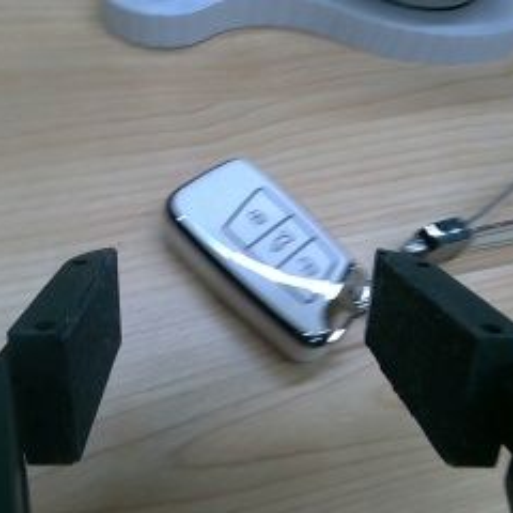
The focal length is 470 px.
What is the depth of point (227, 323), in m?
0.14
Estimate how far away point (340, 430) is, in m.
0.13
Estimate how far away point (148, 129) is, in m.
0.18
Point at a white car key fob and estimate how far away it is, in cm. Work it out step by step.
Pixel: (272, 261)
Edge pixels: (191, 182), (342, 333)
Apparent size = √((342 − 191)² + (333 − 182)²) = 214 px
Real size ≈ 6.5 cm
Distance = focal length × real size ÷ apparent size = 470 × 6.5 ÷ 214 = 14.3 cm
